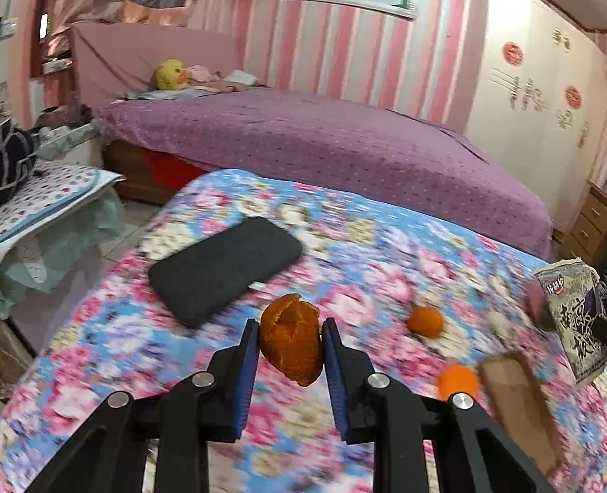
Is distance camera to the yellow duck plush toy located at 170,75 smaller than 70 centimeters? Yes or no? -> no
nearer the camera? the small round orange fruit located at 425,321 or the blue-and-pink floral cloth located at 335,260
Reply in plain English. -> Of the small round orange fruit located at 425,321 and the blue-and-pink floral cloth located at 335,260, the lower depth value goes to the small round orange fruit.
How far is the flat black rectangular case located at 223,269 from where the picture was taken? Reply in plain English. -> The flat black rectangular case located at 223,269 is at a depth of 24.8 centimeters.
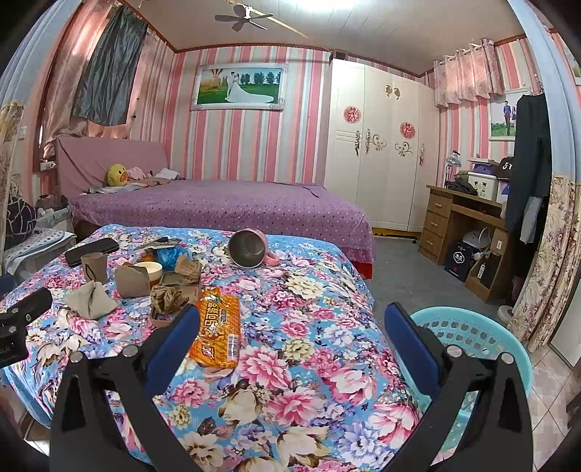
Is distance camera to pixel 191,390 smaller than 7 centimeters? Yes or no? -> no
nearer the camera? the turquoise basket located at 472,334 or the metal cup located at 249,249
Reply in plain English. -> Of the turquoise basket located at 472,334 and the metal cup located at 249,249, the lower depth value goes to the turquoise basket.
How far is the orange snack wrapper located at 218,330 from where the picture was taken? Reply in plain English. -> The orange snack wrapper located at 218,330 is at a depth of 24.7 centimeters.
